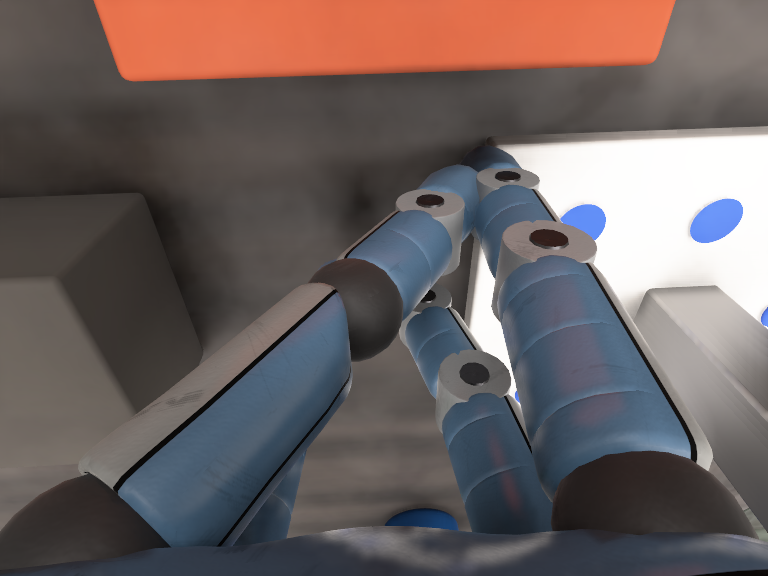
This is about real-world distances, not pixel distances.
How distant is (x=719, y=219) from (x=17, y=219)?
23.7cm

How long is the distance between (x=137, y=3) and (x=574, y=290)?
92 mm

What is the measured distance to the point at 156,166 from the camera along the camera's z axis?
14.4 cm

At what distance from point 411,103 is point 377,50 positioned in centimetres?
5.6

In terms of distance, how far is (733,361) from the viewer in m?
0.138

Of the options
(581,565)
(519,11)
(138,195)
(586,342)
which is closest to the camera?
(581,565)

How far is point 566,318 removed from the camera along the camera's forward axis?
0.203 feet

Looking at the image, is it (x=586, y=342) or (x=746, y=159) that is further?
(x=746, y=159)

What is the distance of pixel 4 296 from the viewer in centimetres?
10.7

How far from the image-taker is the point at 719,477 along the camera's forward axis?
287 mm

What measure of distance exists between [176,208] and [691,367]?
193 mm

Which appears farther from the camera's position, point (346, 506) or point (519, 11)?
point (346, 506)

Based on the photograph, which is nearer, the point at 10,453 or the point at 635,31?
the point at 635,31

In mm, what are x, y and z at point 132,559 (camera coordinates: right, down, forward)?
(-22, 24, 37)

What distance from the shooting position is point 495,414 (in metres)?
0.092

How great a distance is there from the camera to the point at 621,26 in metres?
0.083

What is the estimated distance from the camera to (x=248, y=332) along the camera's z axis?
0.202 feet

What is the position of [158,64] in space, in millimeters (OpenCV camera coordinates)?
(-44, -44, 83)

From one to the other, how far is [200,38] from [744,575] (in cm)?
10.5

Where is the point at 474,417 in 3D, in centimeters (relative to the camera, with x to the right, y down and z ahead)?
(2.0, 2.9, 9.3)

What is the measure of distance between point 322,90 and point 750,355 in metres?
0.165

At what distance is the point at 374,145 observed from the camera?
14.4cm

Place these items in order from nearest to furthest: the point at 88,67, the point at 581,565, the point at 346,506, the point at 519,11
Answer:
the point at 581,565 → the point at 519,11 → the point at 88,67 → the point at 346,506
